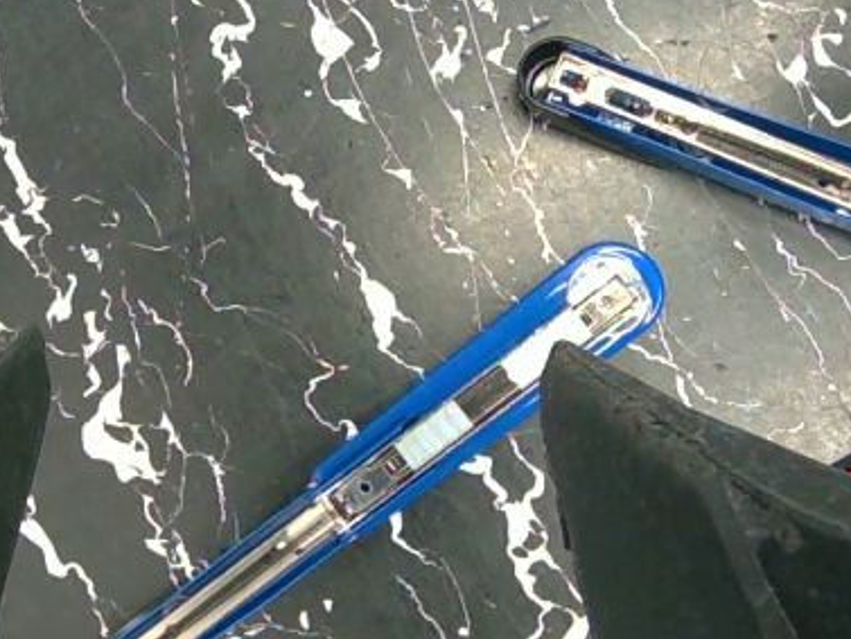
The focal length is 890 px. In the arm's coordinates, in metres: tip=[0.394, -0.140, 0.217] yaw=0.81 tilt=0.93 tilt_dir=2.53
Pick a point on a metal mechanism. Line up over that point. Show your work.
Metal mechanism: at (603, 296)
Spot straight below the gripper: (399, 319)
Offset right in the picture: about 0.075 m
Offset up in the picture: about 0.010 m
Picture right, in the arm's axes = (cos(yaw), sin(yaw)) = (cos(0.81), sin(0.81)) = (0.689, 0.724)
Picture up, in the arm's axes = (-sin(yaw), cos(yaw)) = (-0.724, 0.689)
Move = offset right * picture right + offset up * picture up = 0.075 * (0.689, 0.724) + 0.010 * (-0.724, 0.689) = (0.044, 0.061) m
Goal = tip + move = (0.394, -0.140) + (0.044, 0.061) = (0.438, -0.079) m
Distance to move = sqrt(0.044^2 + 0.061^2) = 0.075 m
Lined up before the move (within 0.02 m)? 0.075 >= 0.02, so no
